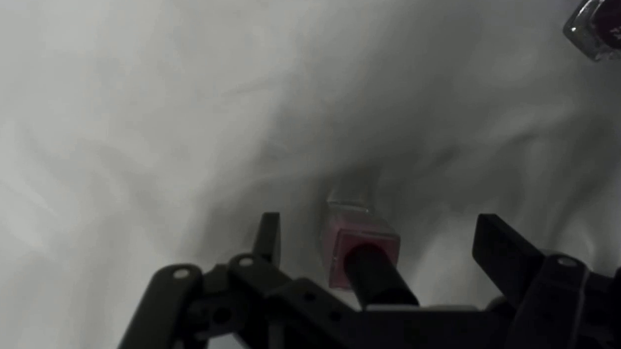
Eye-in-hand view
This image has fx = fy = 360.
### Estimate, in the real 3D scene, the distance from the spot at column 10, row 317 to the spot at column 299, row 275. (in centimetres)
14.2 cm

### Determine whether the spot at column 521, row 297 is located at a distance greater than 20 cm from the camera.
Nope

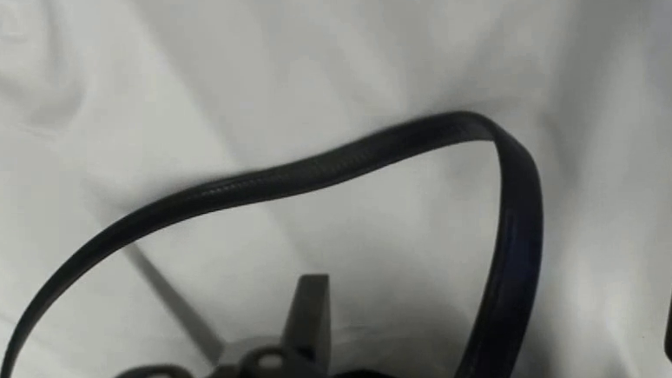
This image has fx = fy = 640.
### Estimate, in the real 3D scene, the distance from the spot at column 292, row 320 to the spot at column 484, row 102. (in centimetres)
14.3 cm

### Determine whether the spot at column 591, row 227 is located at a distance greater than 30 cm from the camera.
Nope

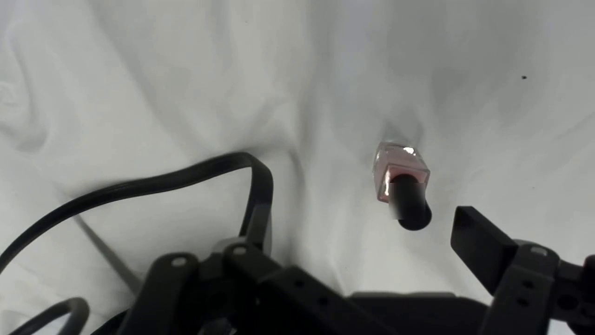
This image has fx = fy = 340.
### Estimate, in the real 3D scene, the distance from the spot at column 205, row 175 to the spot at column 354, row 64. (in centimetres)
14.1 cm

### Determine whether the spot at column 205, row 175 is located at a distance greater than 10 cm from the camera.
Yep

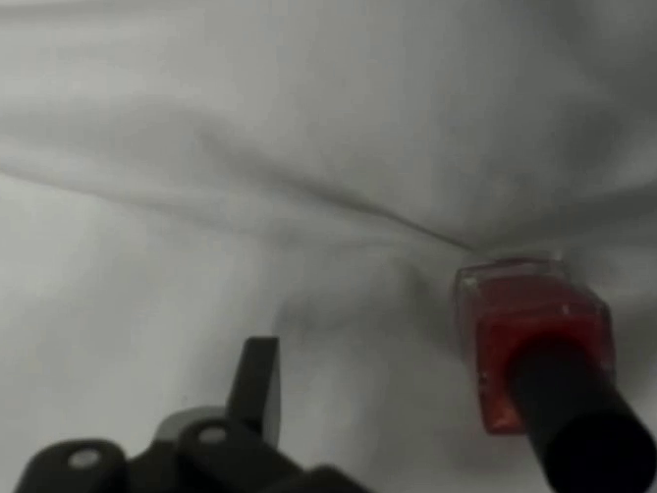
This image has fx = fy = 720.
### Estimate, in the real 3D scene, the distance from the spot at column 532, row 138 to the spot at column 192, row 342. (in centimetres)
10.0 cm

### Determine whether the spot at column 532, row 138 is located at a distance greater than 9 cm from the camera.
Yep

